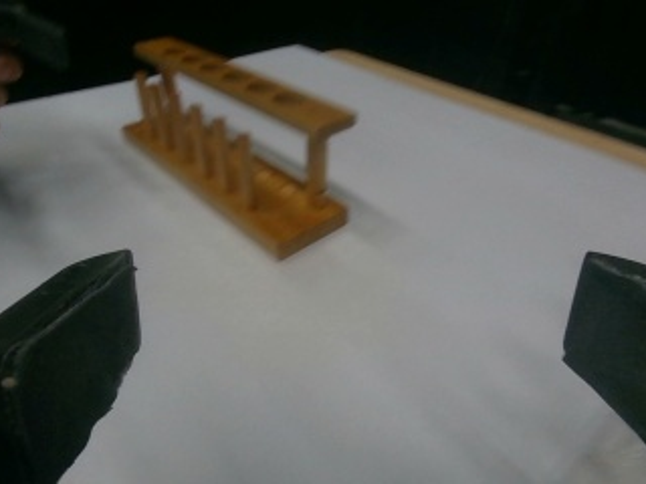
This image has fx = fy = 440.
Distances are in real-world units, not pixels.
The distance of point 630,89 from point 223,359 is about 220.6 cm.
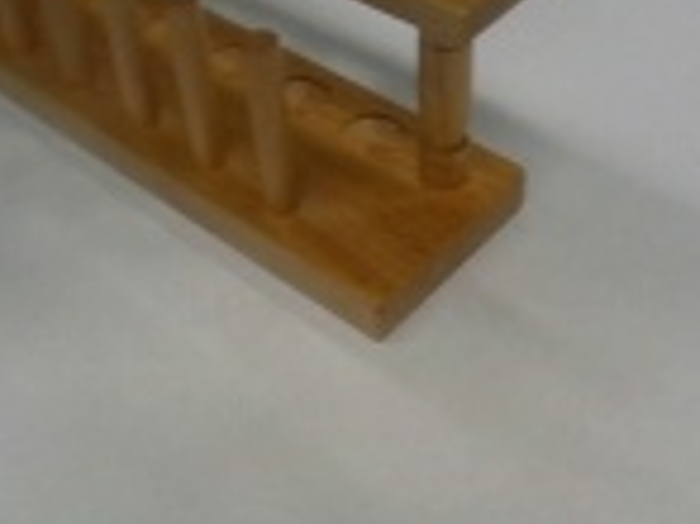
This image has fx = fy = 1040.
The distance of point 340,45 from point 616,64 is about 9.7 cm.
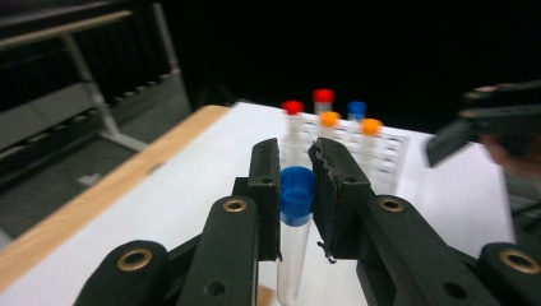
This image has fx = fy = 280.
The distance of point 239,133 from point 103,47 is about 196.1 cm.
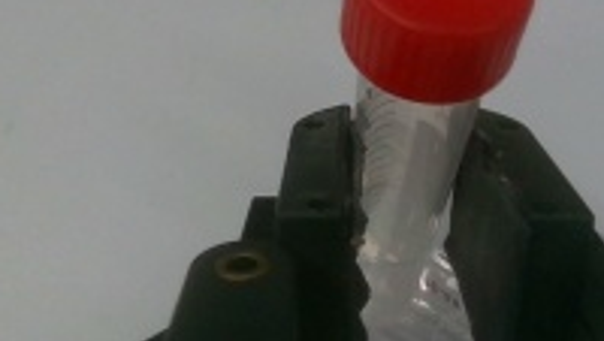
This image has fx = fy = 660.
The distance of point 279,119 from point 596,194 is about 10.0 cm.
